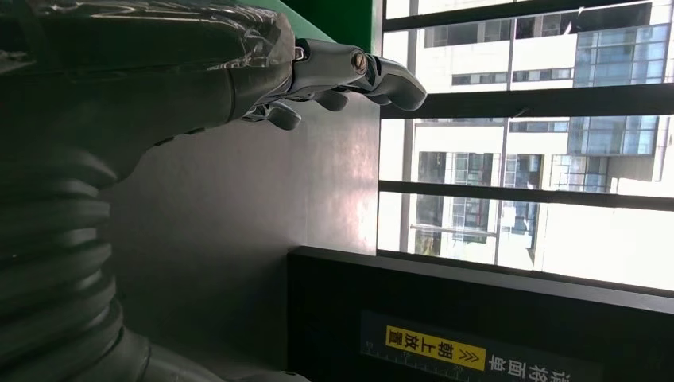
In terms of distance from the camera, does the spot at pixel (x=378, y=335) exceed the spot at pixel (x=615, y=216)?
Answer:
No.
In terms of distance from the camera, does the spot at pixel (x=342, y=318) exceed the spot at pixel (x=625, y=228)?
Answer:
No.
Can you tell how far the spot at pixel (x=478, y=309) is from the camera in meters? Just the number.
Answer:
0.285
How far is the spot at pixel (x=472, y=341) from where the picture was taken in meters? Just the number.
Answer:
0.288
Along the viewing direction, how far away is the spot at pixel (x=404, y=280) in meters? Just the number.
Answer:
0.311
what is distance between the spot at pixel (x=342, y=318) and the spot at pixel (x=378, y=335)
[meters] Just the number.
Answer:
0.039
